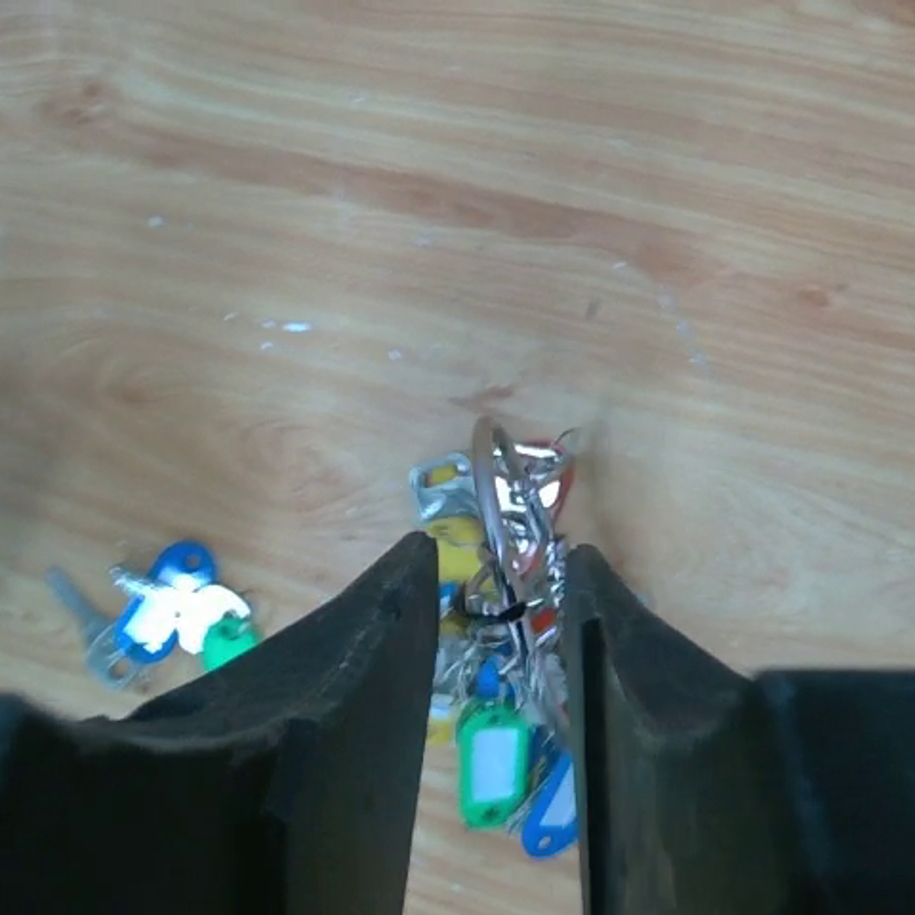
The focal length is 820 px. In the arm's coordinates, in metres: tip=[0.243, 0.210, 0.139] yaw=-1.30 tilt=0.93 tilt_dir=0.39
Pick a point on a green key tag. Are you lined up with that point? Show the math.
Green key tag: pixel (490, 738)
Spot straight below the gripper: (580, 523)
Gap right in the image ≈ -0.028 m
Gap up in the image ≈ -0.067 m
Image right, in the arm's axes = (cos(yaw), sin(yaw)) = (cos(-1.30), sin(-1.30)) = (0.267, -0.964)
Image up, in the arm's axes = (-sin(yaw), cos(yaw)) = (0.964, 0.267)
Move = gap right × image right + gap up × image up = -0.028 × (0.267, -0.964) + (-0.067) × (0.964, 0.267) = (-0.072, 0.009) m
New position = tip + move = (0.243, 0.210) + (-0.072, 0.009) = (0.171, 0.219) m
Distance to move = √((-0.072)² + 0.009²) = 0.073 m
Lined up (within 0.02 m)? 0.073 ≥ 0.02, so no
